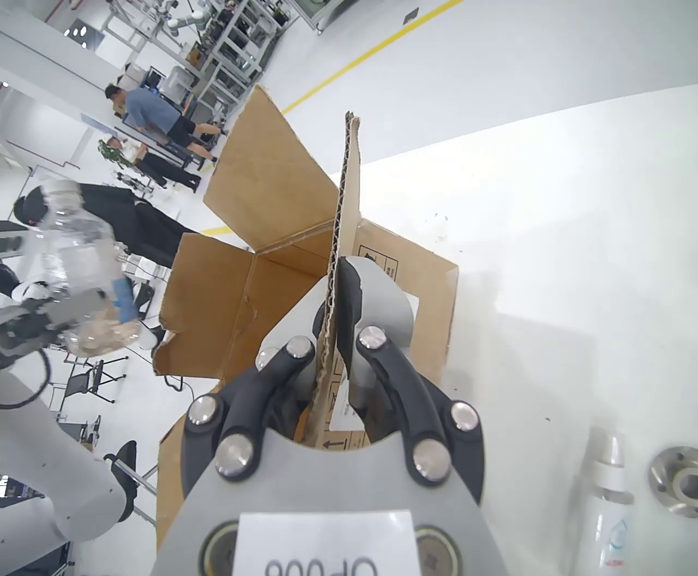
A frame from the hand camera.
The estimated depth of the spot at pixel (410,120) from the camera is 4.7 ft.
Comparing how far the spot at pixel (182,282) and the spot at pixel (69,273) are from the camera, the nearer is the spot at pixel (69,273).
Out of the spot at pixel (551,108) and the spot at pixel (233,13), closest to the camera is the spot at pixel (551,108).
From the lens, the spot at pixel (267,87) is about 12.3 ft away.
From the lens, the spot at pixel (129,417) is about 10.1 ft away.
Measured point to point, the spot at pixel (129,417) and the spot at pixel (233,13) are 19.8 ft apart.
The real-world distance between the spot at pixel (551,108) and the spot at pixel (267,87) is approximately 13.2 ft.
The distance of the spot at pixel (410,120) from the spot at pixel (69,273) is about 5.4 ft.
